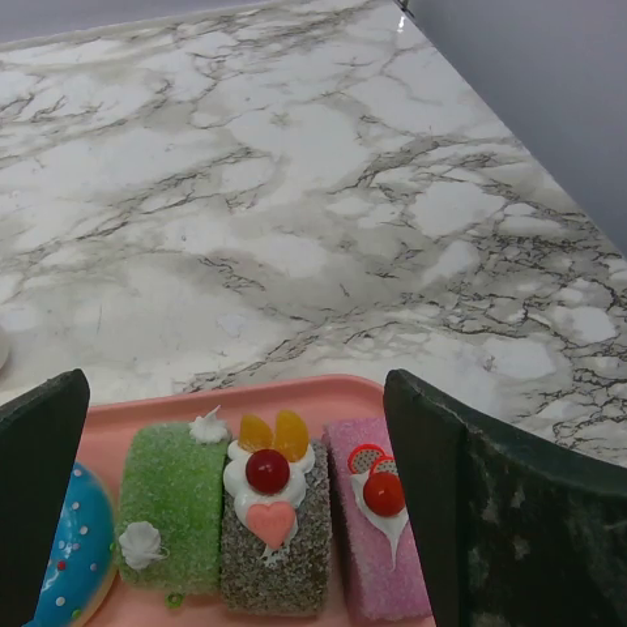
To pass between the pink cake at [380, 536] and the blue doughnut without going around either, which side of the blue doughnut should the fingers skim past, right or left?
right
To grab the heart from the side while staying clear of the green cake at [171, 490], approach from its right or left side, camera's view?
right
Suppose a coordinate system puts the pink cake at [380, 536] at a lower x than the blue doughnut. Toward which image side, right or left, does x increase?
left
